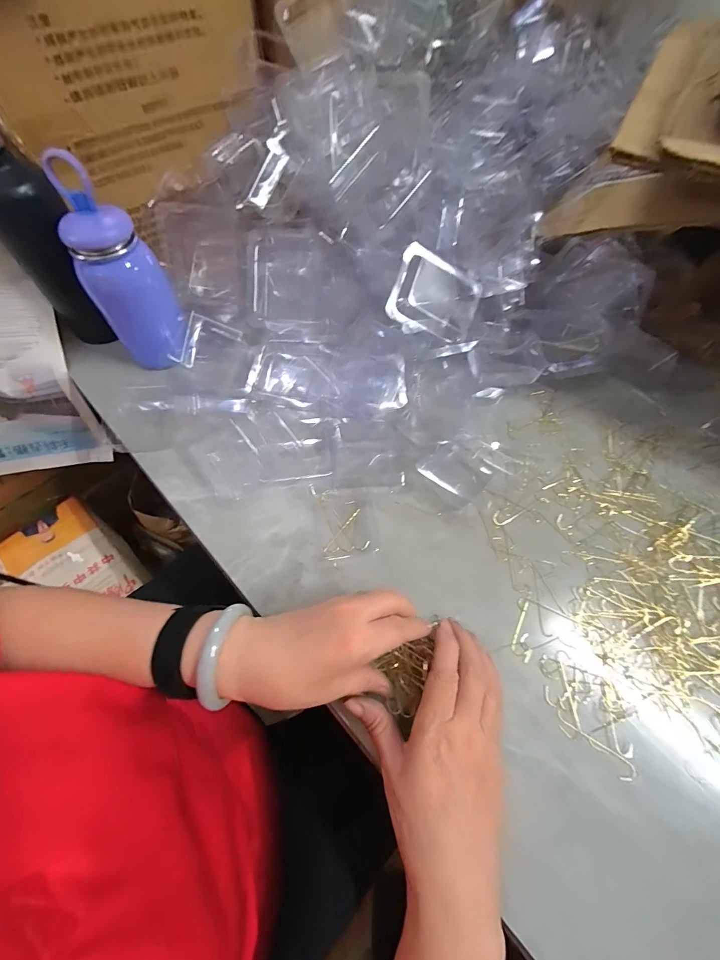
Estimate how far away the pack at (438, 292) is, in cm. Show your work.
Endpoints: (430, 251), (403, 332)
Physical span ≈ 8.8 cm
Span in pixels = √((430 - 403)² + (332 - 251)²) = 85 px
Focal length ≈ 360 px
Distance = focal length · physical span / span in pixels = 360 · 8.8 / 85 = 37.3 cm
